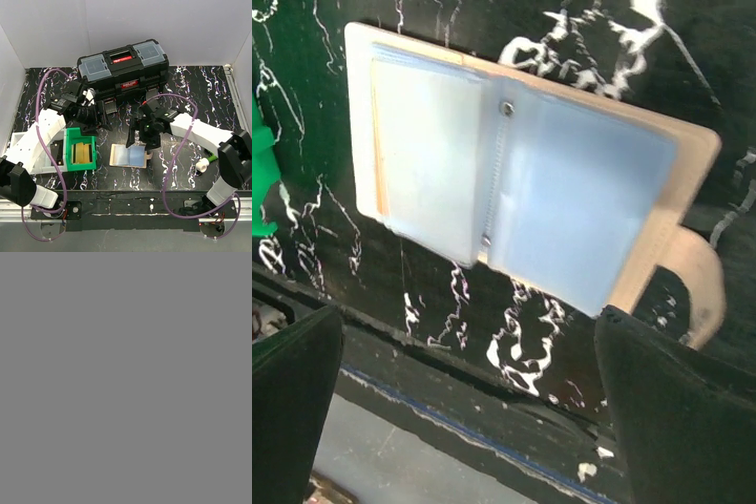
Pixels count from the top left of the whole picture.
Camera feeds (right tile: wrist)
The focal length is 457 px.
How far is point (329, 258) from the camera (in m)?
0.324
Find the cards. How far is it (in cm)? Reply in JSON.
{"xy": [574, 189], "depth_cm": 18.7}
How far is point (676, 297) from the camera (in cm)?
20.4
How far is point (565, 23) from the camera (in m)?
0.160
